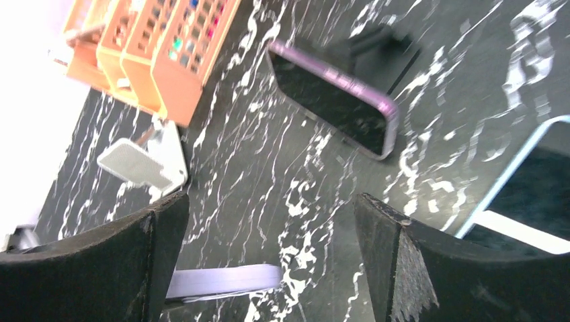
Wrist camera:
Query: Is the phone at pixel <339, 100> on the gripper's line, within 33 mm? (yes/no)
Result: no
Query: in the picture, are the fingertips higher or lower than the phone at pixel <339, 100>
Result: lower
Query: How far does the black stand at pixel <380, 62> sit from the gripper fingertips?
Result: 236 mm
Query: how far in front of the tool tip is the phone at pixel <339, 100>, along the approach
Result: 125 mm
